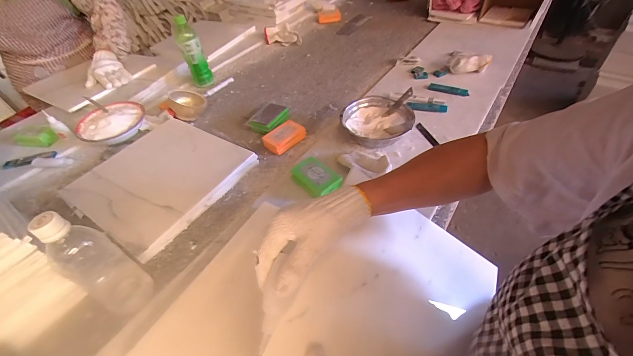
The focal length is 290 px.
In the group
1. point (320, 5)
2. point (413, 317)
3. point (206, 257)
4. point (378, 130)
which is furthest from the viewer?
point (320, 5)

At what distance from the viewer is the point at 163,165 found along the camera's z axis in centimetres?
65.2

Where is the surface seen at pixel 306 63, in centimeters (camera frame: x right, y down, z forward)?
(-3.5, -39.1, 98.9)

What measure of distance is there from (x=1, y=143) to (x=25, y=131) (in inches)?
3.14

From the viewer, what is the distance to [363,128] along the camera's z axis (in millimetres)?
670

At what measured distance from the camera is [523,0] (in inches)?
40.96

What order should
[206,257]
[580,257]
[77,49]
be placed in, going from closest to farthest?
[580,257] < [206,257] < [77,49]

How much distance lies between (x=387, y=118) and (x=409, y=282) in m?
0.407

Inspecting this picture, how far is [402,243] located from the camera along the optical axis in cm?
42.5

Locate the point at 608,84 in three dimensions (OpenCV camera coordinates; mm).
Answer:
(1528, -490, 1513)

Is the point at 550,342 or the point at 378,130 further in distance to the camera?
the point at 378,130

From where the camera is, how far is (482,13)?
1.090 meters

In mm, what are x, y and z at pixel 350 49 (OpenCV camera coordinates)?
(124, -470, 1058)

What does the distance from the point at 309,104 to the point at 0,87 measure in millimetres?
2382

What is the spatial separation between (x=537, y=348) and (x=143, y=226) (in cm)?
58.4

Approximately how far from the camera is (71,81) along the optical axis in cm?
91.4

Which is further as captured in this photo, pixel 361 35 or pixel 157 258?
pixel 361 35

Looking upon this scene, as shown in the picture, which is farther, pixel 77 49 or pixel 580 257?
pixel 77 49

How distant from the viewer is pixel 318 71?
96.4 centimetres

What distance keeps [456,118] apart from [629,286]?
0.594 meters

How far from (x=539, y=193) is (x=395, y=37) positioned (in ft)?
3.089

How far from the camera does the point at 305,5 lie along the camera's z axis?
133.2 cm

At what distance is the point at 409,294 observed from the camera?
0.399 metres
